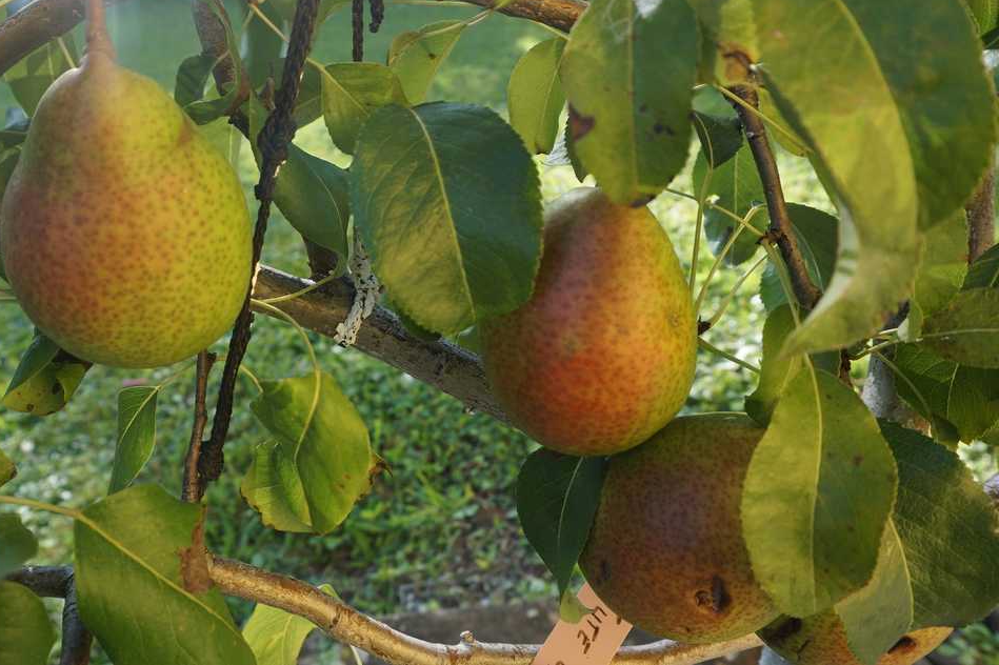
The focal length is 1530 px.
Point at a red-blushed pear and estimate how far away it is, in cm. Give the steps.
Location: (595, 331)
Edges: (572, 454), (622, 205)
Apparent size = sqrt((622 - 572)**2 + (454 - 205)**2) = 254 px
True size ~ 7.8 cm
Depth = focal length * true size / apparent size = 1530 * 7.8 / 254 = 47.0 cm
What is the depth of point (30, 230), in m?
0.426
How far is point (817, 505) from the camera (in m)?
0.444
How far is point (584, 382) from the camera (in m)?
0.471
